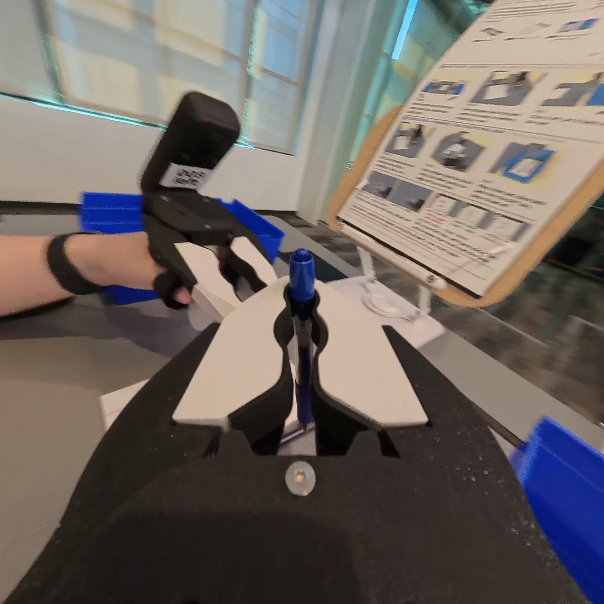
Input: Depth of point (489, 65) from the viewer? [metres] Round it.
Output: Roughly 0.37 metres.
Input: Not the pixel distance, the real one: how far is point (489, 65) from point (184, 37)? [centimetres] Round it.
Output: Estimated: 288 centimetres.
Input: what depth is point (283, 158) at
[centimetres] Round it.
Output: It's 323 centimetres away.
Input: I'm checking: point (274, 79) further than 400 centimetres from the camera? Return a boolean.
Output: False
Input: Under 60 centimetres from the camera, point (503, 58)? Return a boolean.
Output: True
